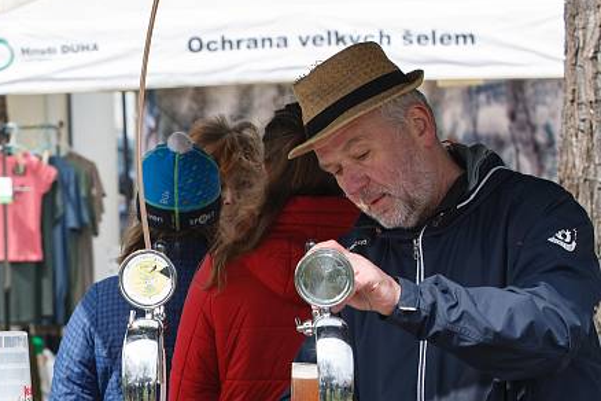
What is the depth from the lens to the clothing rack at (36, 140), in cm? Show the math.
Opposite edges: (9, 143), (66, 143)
Actual size across the view ≈ 38.3 cm
Apparent size = 66 - 9 = 57 px
Focal length ≈ 2930 px
Distance from the camera = focal length * actual size / apparent size = 2930 * 38.3 / 57 = 1968.8 cm
